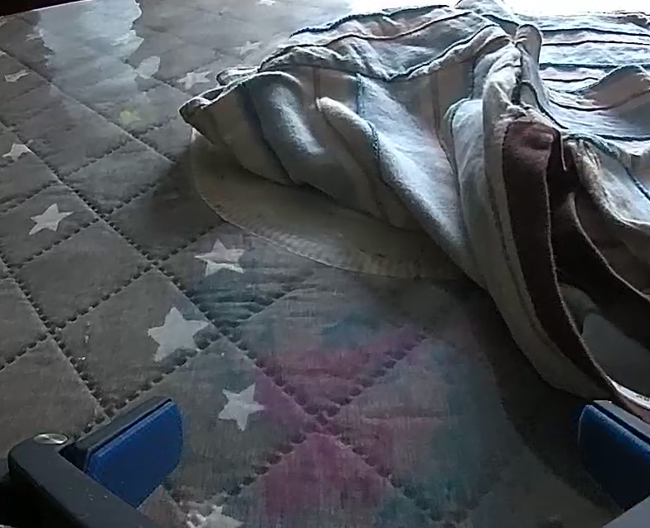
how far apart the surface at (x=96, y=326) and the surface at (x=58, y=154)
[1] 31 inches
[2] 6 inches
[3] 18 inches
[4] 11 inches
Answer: 2
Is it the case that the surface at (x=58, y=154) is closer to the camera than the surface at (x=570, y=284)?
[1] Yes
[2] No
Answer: 2
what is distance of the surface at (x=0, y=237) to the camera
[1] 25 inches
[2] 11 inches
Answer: 2
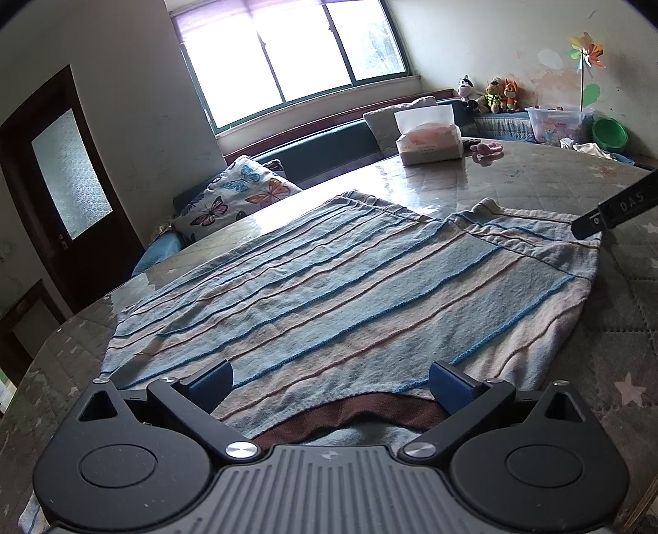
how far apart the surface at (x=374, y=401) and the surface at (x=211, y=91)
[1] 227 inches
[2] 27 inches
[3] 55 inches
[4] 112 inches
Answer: 4
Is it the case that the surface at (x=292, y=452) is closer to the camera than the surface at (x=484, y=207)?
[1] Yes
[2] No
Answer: 1
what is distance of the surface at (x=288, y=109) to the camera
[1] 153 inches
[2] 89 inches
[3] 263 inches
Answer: 2
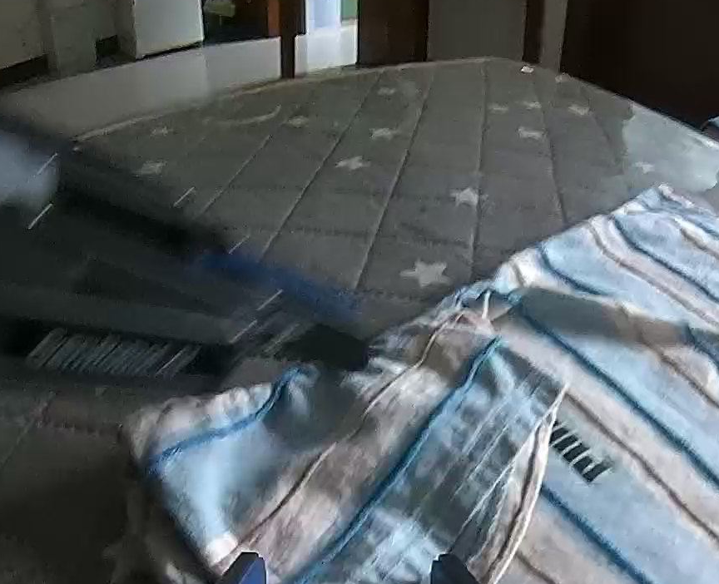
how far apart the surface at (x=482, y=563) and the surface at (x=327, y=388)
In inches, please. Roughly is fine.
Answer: 3 inches
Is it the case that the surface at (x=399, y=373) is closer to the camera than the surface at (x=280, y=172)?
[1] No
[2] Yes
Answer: 2
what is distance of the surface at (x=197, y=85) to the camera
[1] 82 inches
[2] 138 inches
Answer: 2
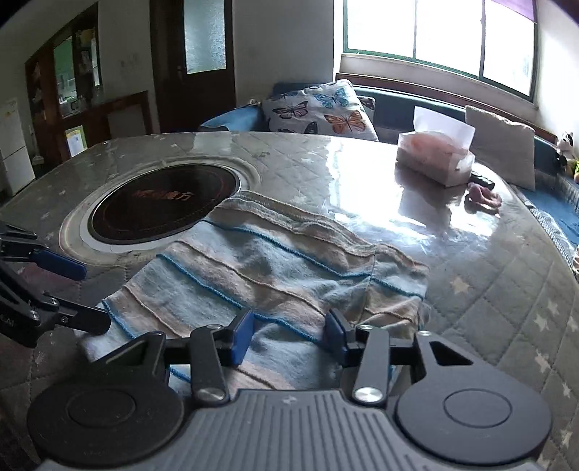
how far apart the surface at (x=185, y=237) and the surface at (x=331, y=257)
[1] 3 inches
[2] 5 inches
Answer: 2
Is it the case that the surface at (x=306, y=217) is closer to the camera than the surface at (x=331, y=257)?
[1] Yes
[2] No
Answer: 2
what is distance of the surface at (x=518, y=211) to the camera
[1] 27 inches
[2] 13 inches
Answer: 2
